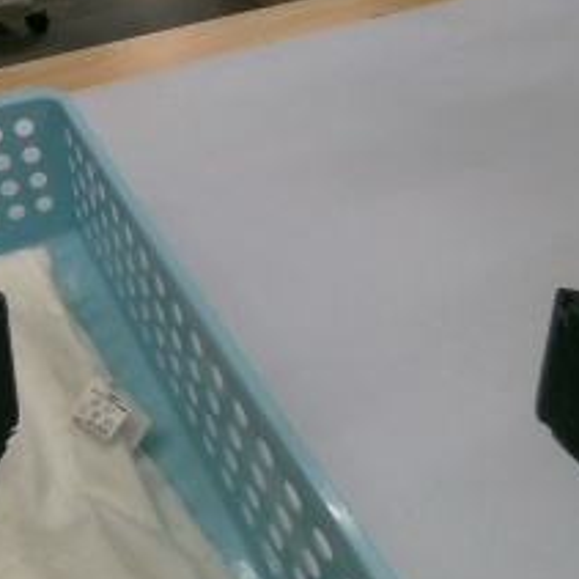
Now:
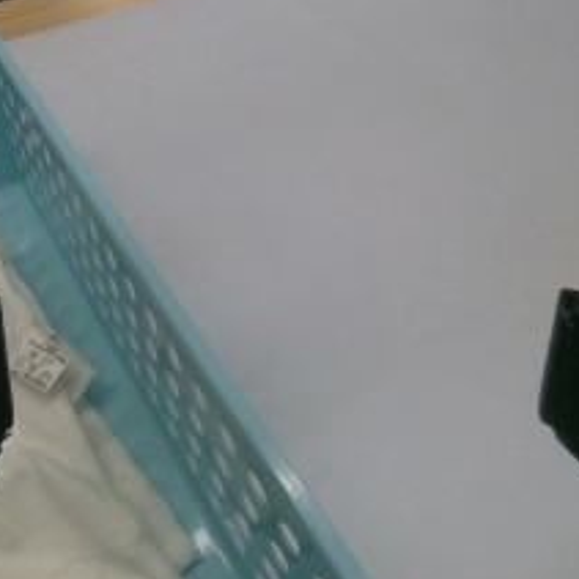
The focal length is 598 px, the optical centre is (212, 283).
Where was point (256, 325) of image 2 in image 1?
[305, 378]
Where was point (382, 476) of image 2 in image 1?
[432, 535]
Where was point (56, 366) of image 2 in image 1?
[117, 414]
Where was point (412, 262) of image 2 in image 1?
[457, 320]
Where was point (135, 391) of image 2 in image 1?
[188, 439]
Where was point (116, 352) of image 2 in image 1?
[170, 401]
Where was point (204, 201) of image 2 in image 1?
[253, 254]
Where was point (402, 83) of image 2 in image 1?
[443, 143]
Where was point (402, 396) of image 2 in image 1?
[449, 454]
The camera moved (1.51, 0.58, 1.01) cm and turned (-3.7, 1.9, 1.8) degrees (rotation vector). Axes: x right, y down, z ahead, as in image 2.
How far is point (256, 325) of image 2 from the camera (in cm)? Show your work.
In image 1: (305, 378)
Lens distortion: small
With the camera's turn undone = (305, 378) rotated by (3.7, -1.9, -1.8) degrees = (286, 336)
Disparity in x = 286 - 256 = 30 px
Pixels from centre = 286 - 212 = 74 px
Depth = (focal length * move right - pixels from centre * move ahead) / disparity = (598 * 1.51 - 74 * 1.01) / 30 = (902.98 - 74.74) / 30 = 828.24 / 30 = 27.6 cm
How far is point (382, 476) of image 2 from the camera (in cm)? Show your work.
In image 1: (432, 535)
Lens distortion: small
With the camera's turn undone = (432, 535) rotated by (3.7, -1.9, -1.8) degrees = (412, 482)
Disparity in x = 412 - 382 = 30 px
Pixels from centre = 412 - 212 = 200 px
Depth = (focal length * move right - pixels from centre * move ahead) / disparity = (598 * 1.51 - 200 * 1.01) / 30 = (902.98 - 202) / 30 = 700.98 / 30 = 23.4 cm
